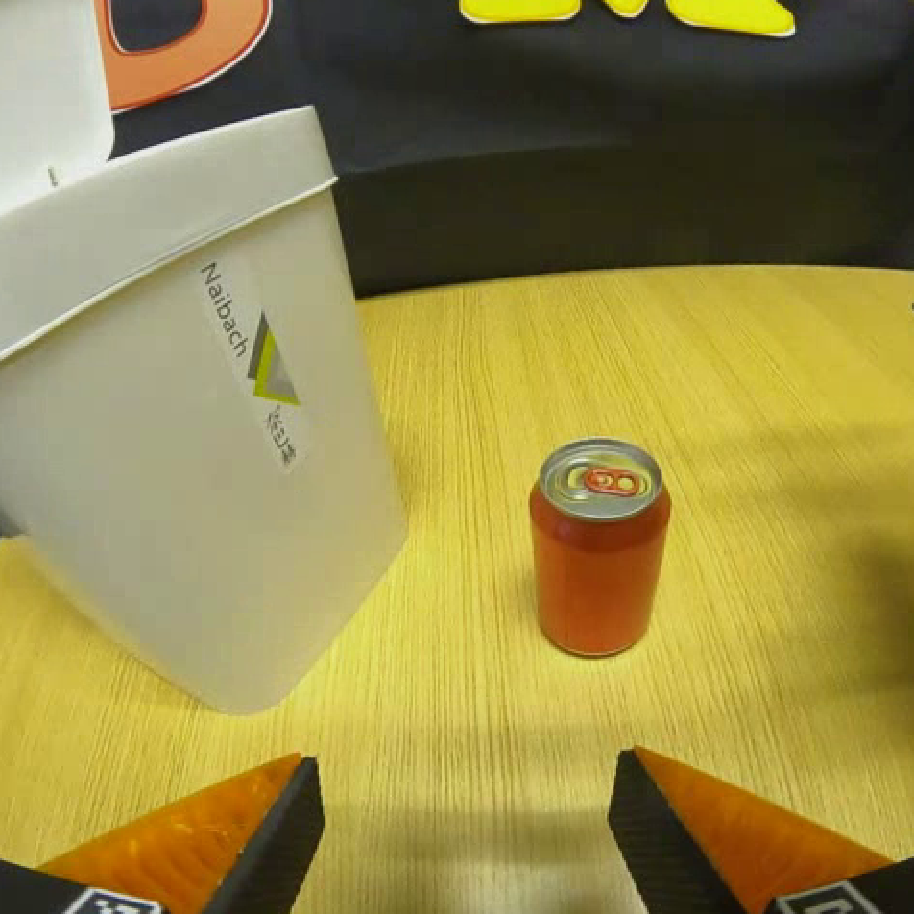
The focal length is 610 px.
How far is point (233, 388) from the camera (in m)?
0.214
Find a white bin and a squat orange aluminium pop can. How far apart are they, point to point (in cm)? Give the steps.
White bin: at (98, 315), depth ≈ 15.2 cm
Squat orange aluminium pop can: at (601, 507), depth ≈ 23.2 cm
Offset across the image ≈ 17.6 cm
Depth offset = 23.2 − 15.2 = 8.0 cm
Straight-line distance = √(offset across the image² + depth offset²) = √(17.6² + 8.0²) = 19.3 cm
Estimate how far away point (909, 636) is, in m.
0.272
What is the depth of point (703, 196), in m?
0.531
